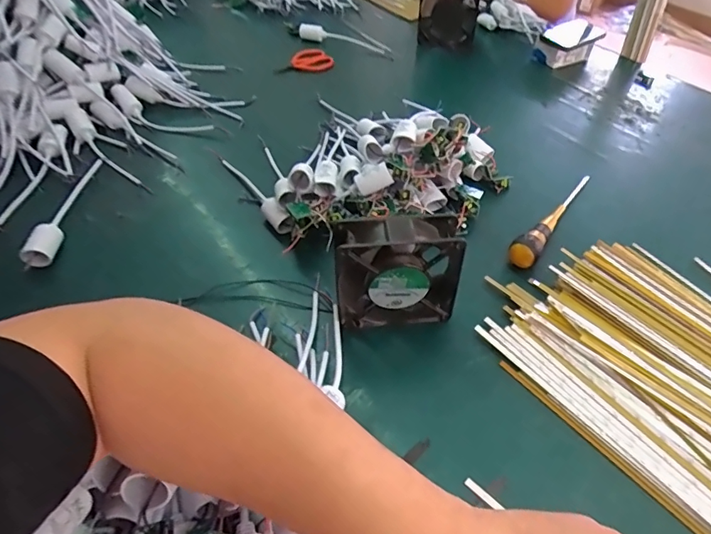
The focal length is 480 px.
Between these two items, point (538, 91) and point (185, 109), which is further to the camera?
point (538, 91)

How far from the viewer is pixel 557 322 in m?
0.483

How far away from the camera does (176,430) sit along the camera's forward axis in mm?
254

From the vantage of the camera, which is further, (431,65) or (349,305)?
(431,65)

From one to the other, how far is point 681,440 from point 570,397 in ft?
0.314

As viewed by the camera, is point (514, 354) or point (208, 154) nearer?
point (514, 354)

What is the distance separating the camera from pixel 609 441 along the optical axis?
41.0 centimetres

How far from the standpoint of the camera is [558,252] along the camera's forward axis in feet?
1.883

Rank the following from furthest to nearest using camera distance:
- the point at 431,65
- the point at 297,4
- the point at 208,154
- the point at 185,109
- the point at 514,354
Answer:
the point at 297,4, the point at 431,65, the point at 185,109, the point at 208,154, the point at 514,354

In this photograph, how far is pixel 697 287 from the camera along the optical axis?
0.544 meters

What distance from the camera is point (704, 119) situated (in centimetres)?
82.2

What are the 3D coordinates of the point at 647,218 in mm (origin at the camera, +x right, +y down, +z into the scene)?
(404, -67, 629)

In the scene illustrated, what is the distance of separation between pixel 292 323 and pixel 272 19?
34.20 inches

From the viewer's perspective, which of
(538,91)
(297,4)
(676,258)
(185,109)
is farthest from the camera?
(297,4)

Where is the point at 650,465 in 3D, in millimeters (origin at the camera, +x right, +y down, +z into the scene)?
(254, 171, 391)

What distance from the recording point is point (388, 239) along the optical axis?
0.429 meters

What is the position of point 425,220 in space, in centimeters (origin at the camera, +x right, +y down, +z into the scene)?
(6.7, -4.4, 45.3)

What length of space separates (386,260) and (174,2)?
0.969 m

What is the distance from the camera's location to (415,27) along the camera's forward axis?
1073 millimetres

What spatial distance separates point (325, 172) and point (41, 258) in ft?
1.100

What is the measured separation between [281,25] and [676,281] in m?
0.955

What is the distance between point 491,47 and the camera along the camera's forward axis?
1.080m

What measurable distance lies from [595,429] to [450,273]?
0.195 meters
